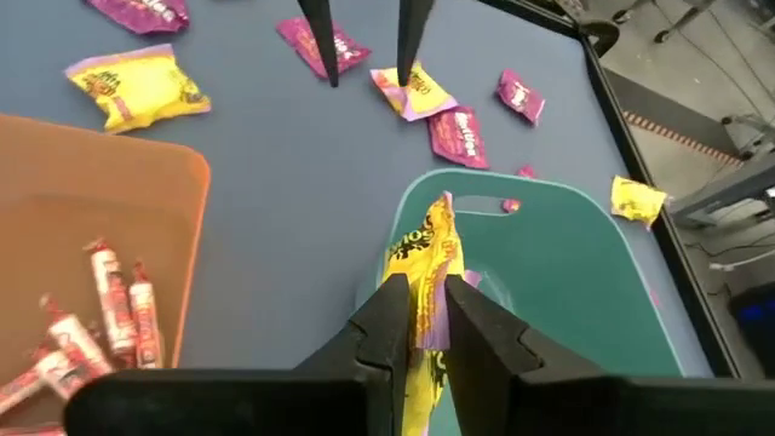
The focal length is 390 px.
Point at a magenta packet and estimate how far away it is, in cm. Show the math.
Position in the image: (523, 98)
Endpoints: (500, 80), (540, 113)
Span in the image = √((540 - 500)² + (113 - 80)²) = 52 px
Physical span ≈ 7.2 cm
Depth = focal length × physical span / span in the image = 390 × 7.2 / 52 = 54.0 cm
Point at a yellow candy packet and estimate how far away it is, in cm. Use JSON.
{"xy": [136, 82], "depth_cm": 29.2}
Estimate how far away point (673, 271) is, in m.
0.495
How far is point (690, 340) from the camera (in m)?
0.452
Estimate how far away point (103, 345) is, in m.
0.222
